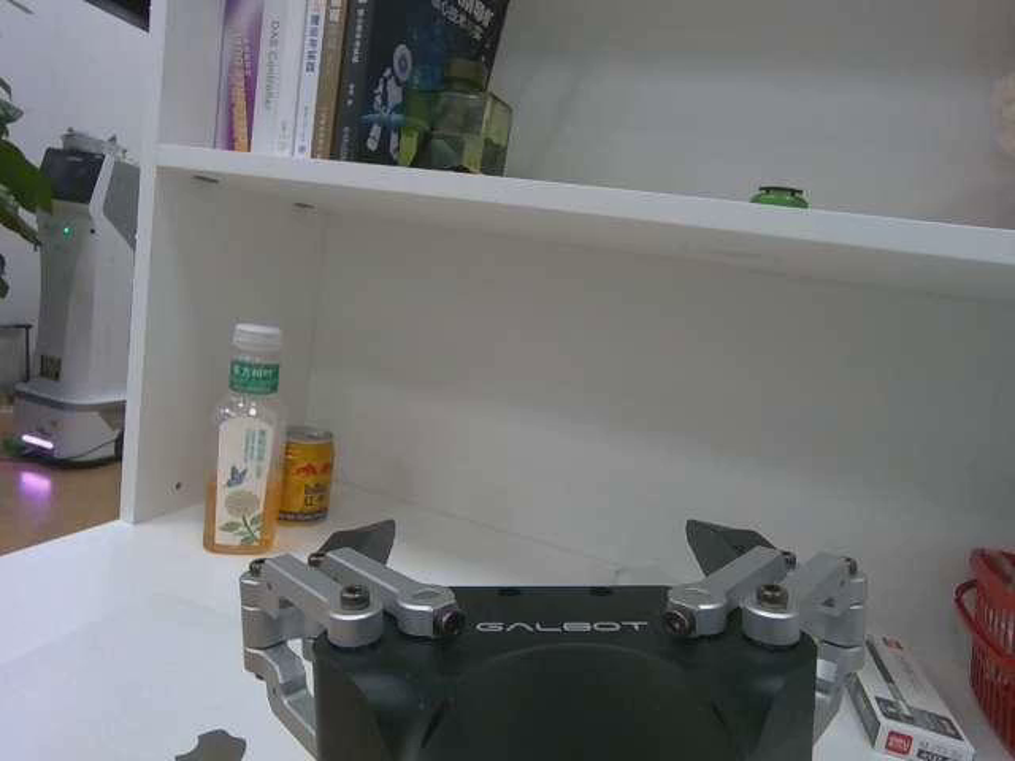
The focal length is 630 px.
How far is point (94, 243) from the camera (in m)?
2.38
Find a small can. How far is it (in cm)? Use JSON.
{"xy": [308, 444], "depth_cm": 61.9}
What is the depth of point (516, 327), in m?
0.68
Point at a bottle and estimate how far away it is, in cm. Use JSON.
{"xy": [245, 484], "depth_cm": 54.0}
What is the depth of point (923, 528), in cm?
56.5
